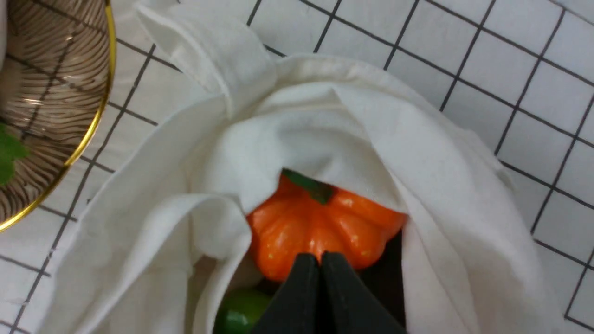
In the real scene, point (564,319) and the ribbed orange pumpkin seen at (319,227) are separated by 22.8 centimetres, point to point.
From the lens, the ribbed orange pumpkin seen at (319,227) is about 19.9 centimetres away.
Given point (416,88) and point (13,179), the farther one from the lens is point (416,88).
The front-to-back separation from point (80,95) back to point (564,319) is 5.1 centimetres.
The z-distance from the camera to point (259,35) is 27.4 centimetres.
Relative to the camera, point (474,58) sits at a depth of 29.6 centimetres.
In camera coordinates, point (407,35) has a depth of 28.9 centimetres.
